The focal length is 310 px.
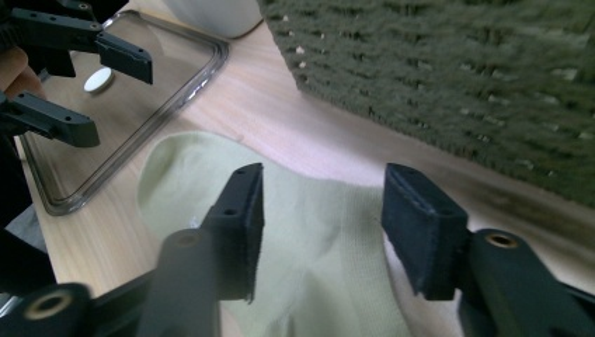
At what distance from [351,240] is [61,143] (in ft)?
1.01

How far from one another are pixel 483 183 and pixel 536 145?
0.03 m

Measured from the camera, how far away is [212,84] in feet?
0.83

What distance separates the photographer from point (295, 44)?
6.54 inches

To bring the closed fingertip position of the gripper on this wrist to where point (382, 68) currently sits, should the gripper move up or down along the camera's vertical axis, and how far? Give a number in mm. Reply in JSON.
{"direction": "up", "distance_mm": 52}

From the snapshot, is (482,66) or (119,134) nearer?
(482,66)

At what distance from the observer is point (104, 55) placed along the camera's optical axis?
214mm

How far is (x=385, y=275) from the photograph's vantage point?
12.8 cm

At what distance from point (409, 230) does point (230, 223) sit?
4.8 cm

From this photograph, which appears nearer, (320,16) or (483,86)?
(483,86)

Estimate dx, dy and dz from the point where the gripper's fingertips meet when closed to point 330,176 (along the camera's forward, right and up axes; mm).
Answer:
(52, 9, 4)

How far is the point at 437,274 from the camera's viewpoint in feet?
0.24

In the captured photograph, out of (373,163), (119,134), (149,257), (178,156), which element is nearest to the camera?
(373,163)

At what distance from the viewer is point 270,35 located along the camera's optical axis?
26.1 centimetres

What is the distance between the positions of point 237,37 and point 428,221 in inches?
10.28

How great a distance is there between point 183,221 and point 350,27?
0.14m

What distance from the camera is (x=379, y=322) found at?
0.394ft

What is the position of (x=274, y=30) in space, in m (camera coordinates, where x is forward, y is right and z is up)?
(0.170, -0.012, 0.077)

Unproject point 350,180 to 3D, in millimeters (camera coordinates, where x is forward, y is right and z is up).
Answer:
(158, 28, -6)

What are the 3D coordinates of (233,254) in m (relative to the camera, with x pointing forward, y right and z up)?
(0.071, -0.015, -0.020)

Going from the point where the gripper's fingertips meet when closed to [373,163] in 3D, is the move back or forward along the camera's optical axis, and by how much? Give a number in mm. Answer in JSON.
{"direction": "forward", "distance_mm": 46}

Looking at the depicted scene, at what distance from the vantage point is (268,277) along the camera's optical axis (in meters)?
0.15

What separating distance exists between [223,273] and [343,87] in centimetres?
12.4

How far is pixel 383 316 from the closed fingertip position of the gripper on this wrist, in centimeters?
5.8

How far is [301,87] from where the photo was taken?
0.663ft

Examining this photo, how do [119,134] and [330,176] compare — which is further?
[119,134]

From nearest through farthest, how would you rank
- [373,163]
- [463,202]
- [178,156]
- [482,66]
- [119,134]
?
[482,66] < [463,202] < [373,163] < [178,156] < [119,134]
